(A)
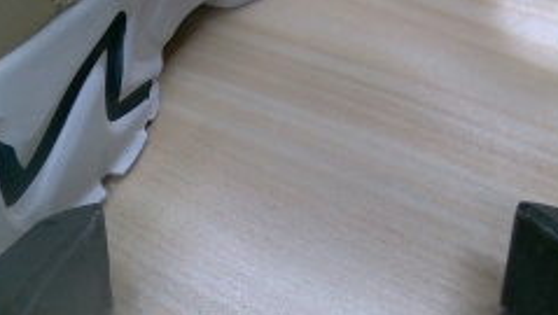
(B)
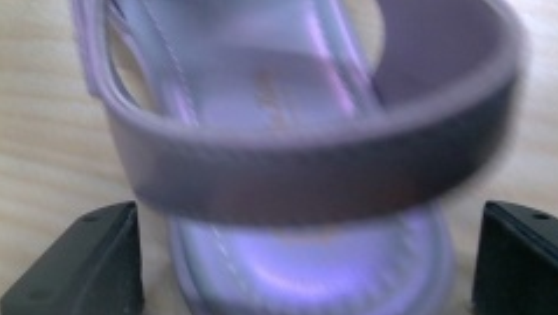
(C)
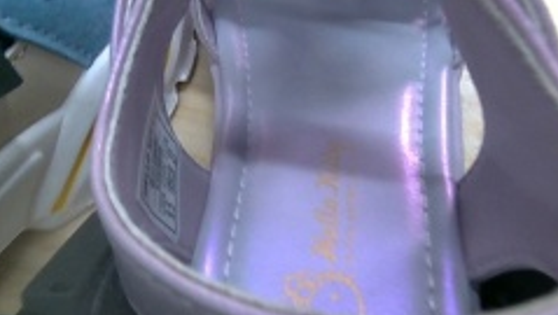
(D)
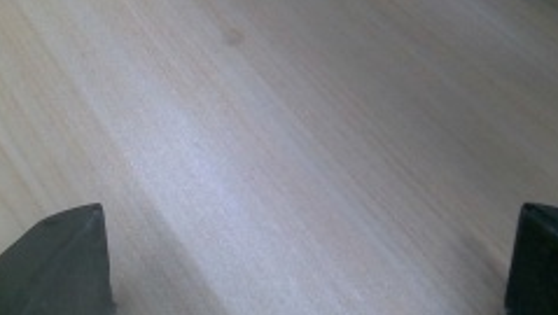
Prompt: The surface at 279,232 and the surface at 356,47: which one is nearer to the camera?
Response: the surface at 279,232

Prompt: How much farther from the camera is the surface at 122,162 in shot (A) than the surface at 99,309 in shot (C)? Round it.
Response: 5 centimeters

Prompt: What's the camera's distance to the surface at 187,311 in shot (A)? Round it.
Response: roughly 10 centimeters

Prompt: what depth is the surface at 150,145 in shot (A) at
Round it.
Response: roughly 12 centimeters

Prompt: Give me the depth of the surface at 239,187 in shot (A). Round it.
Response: roughly 12 centimeters

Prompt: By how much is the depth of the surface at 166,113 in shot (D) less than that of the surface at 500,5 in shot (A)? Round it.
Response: 2 centimeters

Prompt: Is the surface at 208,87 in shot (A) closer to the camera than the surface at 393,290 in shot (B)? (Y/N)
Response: N

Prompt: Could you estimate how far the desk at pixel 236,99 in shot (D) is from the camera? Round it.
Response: roughly 13 centimeters

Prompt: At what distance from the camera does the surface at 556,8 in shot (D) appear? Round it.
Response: roughly 15 centimeters

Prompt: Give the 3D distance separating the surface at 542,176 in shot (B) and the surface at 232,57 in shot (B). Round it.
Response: roughly 8 centimeters

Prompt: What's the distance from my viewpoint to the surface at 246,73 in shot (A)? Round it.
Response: roughly 13 centimeters

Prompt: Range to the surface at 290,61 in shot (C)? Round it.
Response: roughly 12 centimeters

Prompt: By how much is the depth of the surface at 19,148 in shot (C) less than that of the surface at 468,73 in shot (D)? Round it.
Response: 5 centimeters

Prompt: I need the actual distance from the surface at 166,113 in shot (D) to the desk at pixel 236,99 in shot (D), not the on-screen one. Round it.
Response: roughly 2 centimeters

